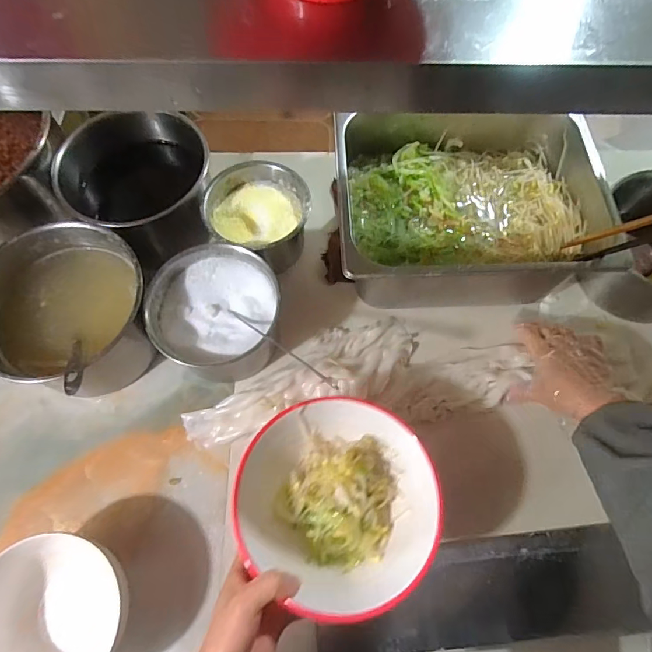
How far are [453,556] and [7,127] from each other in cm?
82.1

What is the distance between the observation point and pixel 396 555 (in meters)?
0.433

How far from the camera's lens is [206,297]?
1.857 ft

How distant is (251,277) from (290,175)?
0.161 metres

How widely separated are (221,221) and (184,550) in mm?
422

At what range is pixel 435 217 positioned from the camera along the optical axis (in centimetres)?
59.6

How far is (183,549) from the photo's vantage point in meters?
0.520

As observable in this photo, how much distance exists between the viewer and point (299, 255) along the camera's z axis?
25.79 inches

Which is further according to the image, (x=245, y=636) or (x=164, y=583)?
(x=164, y=583)

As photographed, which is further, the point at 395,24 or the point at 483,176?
the point at 483,176

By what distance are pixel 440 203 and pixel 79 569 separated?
626 mm

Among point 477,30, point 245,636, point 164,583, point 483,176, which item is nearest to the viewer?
point 477,30

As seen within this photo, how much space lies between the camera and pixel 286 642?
1.584 feet

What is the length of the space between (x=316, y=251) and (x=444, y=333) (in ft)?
0.739

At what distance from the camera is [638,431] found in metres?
0.408

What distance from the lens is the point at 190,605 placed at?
494mm

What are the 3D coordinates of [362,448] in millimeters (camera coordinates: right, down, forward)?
(40, 133, 486)

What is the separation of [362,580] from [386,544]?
0.152 ft

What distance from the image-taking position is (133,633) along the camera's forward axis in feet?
1.581

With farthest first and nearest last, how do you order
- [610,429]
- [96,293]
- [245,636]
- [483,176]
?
[483,176] > [96,293] > [610,429] > [245,636]

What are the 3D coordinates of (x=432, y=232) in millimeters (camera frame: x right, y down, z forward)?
(141, -124, 591)

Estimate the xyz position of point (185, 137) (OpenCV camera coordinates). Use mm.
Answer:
(-200, -269, 636)

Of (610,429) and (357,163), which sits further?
(357,163)
